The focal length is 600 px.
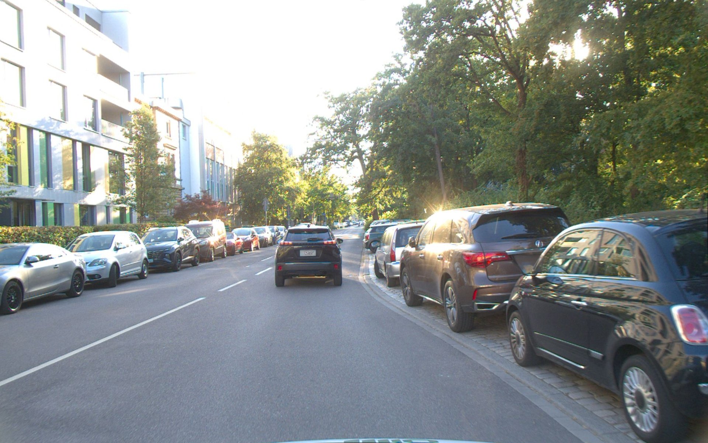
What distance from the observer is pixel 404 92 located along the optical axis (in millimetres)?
16819

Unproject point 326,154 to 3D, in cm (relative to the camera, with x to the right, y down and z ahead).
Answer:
(-425, -753, 7487)

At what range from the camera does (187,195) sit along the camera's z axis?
53.4 metres

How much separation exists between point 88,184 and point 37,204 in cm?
666

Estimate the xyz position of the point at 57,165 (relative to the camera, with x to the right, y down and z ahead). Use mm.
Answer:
(-17374, -2870, 34228)

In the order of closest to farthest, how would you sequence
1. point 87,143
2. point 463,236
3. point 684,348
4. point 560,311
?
point 684,348 → point 560,311 → point 463,236 → point 87,143

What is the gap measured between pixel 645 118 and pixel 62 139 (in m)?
33.5

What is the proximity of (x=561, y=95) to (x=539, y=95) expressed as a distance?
6.11 ft

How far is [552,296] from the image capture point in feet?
17.8

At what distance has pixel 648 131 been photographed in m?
9.93

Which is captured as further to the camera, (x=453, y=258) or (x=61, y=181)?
(x=61, y=181)

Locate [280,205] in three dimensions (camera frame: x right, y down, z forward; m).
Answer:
(-9.81, -1.44, 73.63)

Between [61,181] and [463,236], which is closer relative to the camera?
[463,236]

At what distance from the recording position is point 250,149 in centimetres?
7402

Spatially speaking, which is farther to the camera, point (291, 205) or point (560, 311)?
point (291, 205)

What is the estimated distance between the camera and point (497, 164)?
16.6 m

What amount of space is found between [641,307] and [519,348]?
241 centimetres

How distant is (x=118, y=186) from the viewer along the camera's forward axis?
142ft

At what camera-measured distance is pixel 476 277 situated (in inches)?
305

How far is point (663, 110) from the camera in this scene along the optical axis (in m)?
9.85

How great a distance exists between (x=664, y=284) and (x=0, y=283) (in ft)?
39.5

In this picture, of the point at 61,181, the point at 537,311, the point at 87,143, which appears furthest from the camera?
the point at 87,143

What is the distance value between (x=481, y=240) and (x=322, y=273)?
7.60 m
